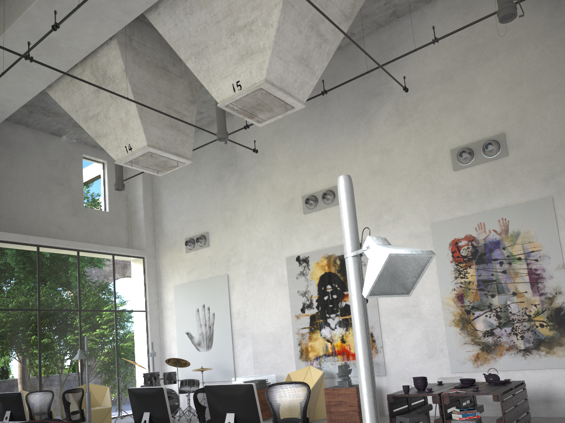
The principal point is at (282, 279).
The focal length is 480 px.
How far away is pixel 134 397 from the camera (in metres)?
5.92

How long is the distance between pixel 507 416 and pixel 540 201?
4392mm

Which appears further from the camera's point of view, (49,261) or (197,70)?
(49,261)

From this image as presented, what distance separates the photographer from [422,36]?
10343mm

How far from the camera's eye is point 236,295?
13750 millimetres

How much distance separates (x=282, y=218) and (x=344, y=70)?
3814mm

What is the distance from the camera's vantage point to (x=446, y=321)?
965cm

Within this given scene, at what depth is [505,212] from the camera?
9109mm

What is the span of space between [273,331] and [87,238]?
687 centimetres

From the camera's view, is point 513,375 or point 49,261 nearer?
point 513,375

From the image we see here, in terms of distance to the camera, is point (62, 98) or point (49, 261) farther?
point (49, 261)

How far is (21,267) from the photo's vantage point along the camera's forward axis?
30059 mm

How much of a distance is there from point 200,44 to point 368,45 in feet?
14.8

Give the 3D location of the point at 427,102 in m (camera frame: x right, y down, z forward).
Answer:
(3.05, -3.71, 10.19)

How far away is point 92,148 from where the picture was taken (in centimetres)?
1561

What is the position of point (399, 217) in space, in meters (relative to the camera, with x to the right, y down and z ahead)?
(2.52, -1.32, 10.41)

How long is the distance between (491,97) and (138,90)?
6.95m

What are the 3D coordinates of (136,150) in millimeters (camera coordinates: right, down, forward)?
(-2969, -2623, 9859)

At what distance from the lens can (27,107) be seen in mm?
12964

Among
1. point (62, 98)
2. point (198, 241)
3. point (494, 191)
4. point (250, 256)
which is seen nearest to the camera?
point (494, 191)

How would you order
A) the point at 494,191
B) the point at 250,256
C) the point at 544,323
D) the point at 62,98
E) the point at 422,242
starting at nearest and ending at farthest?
the point at 544,323
the point at 494,191
the point at 422,242
the point at 62,98
the point at 250,256

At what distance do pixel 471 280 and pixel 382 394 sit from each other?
3.06 m

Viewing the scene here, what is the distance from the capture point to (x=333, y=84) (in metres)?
11.7
